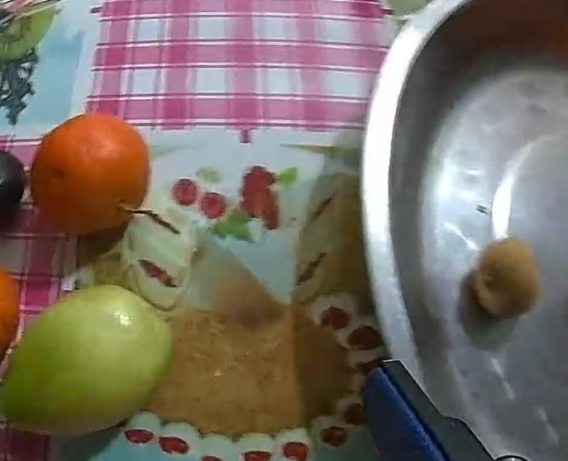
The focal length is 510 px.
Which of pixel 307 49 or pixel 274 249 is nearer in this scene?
pixel 274 249

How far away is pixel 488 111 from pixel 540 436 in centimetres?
12.5

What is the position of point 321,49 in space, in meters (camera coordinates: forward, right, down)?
(0.196, 0.017, -0.072)

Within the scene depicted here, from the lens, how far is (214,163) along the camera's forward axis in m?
0.176

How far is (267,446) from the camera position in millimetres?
148

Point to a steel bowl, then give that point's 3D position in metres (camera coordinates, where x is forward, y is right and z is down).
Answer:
[441,123], at (0.183, 0.061, -0.039)

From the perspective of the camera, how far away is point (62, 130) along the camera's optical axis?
0.449 feet

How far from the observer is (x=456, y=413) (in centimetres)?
14.8

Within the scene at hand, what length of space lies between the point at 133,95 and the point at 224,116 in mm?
36

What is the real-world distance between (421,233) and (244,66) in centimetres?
9.1

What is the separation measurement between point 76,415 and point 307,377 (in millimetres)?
72

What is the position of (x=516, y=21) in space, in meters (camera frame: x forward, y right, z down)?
(0.189, 0.104, -0.086)

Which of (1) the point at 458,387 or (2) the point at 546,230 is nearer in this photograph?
(1) the point at 458,387

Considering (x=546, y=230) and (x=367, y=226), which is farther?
(x=546, y=230)

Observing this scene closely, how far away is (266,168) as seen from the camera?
0.580ft

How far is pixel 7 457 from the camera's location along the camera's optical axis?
13.7cm

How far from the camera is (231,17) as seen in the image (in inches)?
7.75

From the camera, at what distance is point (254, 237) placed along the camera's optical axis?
0.169 metres
